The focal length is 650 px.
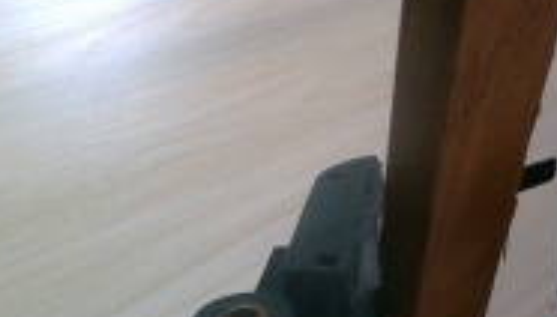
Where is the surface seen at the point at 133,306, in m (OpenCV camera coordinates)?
(-0.047, 0.050, 0.229)

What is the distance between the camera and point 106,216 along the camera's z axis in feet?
0.826

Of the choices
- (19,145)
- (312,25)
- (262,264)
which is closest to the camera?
(262,264)

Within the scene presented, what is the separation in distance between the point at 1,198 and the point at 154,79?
0.083 m

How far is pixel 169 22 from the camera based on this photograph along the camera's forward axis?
0.332 m

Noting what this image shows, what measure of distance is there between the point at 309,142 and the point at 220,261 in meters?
0.073

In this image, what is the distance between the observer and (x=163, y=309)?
229 millimetres

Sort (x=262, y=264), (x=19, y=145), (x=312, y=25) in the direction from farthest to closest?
1. (x=312, y=25)
2. (x=19, y=145)
3. (x=262, y=264)

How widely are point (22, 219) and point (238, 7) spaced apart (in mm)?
159

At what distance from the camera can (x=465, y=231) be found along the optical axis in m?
0.075

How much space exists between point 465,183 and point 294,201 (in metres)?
0.199

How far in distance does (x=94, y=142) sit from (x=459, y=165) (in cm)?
22.7

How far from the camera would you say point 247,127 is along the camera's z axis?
0.959ft

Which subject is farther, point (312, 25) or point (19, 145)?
point (312, 25)

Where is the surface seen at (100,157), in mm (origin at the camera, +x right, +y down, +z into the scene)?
(-67, 0, 271)

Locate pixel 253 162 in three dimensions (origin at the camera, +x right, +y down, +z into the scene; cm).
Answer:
(-0.9, 0.2, 27.8)

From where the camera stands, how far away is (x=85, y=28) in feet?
1.053

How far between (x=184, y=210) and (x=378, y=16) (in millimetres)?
171

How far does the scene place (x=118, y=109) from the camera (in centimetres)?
28.9

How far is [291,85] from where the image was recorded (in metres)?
0.314

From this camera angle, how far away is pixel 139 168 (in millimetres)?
269

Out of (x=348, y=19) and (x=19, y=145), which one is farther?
(x=348, y=19)
